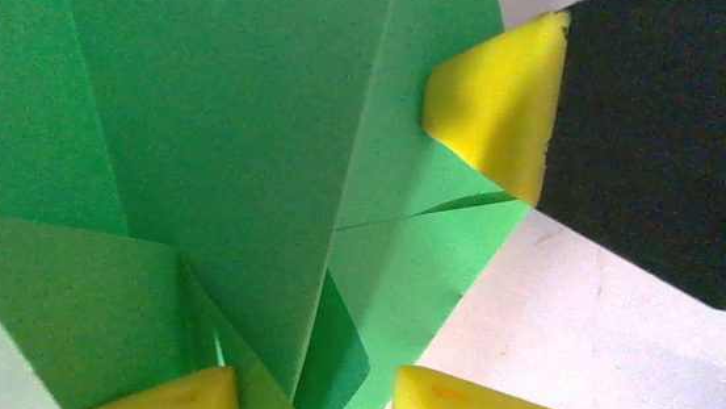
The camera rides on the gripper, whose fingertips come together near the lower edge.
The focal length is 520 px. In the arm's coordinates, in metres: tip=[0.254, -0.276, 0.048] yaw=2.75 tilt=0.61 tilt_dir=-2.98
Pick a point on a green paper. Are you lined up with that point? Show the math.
Green paper: pixel (88, 305)
Going straight down, the gripper lands at: (295, 376)
Offset right in the image: about -0.036 m
Offset up in the image: about 0.019 m
Image right, in the arm's axes = (cos(yaw), sin(yaw)) = (cos(2.75), sin(2.75)) = (-0.924, 0.382)
Image up, in the arm's axes = (-sin(yaw), cos(yaw)) = (-0.382, -0.924)
Move = offset right * image right + offset up * image up = -0.036 * (-0.924, 0.382) + 0.019 * (-0.382, -0.924) = (0.026, -0.031) m
Target = tip + move = (0.254, -0.276) + (0.026, -0.031) = (0.280, -0.307) m
Length of the move = sqrt(0.026^2 + (-0.031)^2) = 0.040 m
Lined up (within 0.02 m)? 0.040 >= 0.02, so no
